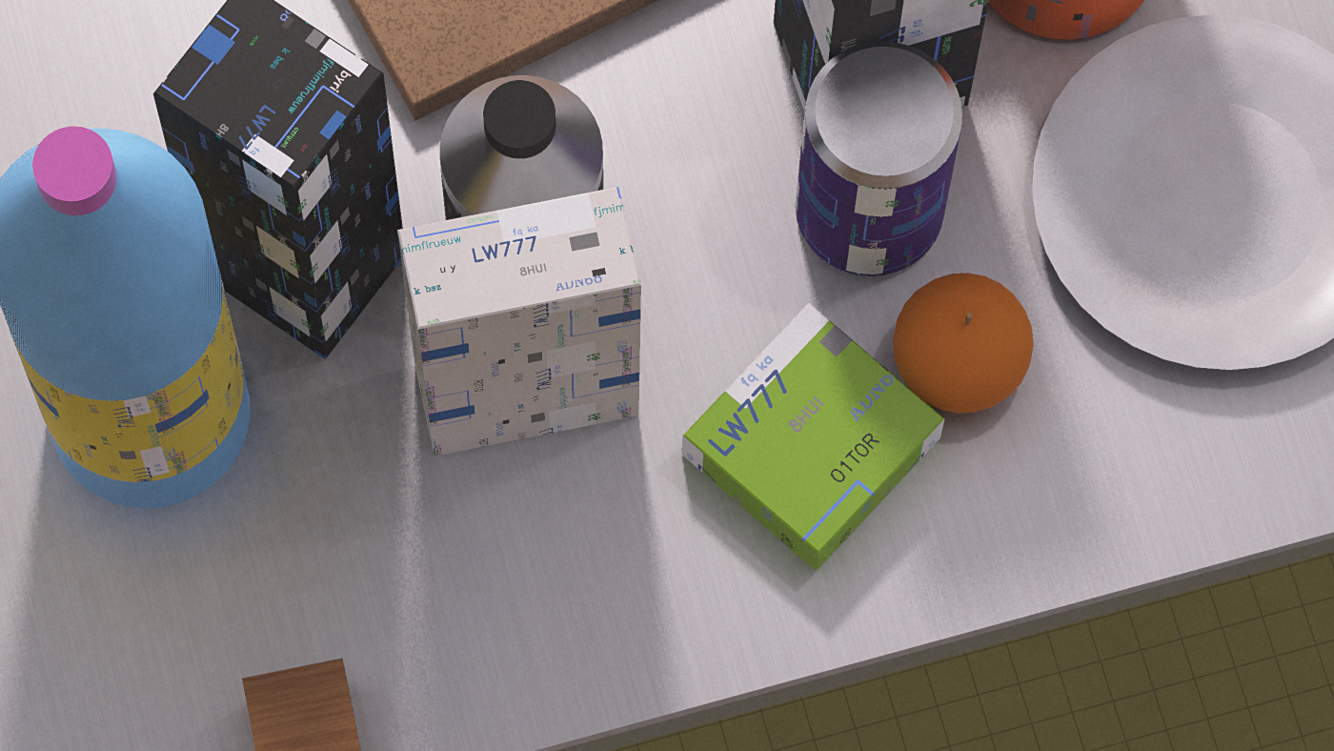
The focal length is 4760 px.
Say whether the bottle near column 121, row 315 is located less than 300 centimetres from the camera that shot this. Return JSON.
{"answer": true}
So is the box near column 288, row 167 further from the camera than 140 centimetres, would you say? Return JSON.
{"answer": true}
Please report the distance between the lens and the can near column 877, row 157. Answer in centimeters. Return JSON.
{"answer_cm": 199}
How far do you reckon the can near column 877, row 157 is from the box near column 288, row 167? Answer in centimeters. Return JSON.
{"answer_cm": 26}
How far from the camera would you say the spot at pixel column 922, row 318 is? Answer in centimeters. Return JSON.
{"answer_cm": 204}
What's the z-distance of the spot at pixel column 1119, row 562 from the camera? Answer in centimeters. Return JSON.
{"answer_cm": 206}
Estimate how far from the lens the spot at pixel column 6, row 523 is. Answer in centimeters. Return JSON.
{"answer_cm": 206}
